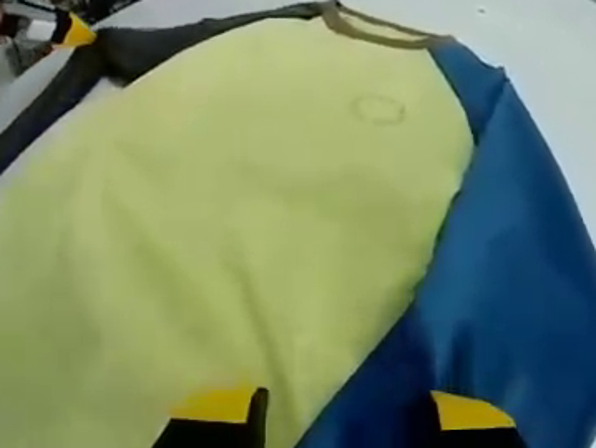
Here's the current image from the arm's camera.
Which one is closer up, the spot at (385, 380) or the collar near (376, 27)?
The spot at (385, 380)
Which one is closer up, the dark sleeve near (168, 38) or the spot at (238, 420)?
The spot at (238, 420)
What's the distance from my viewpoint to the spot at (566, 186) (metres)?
0.156 metres
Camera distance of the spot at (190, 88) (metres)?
0.242 metres
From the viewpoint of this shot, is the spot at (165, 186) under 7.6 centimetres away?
No
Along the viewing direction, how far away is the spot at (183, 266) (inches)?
6.1 inches
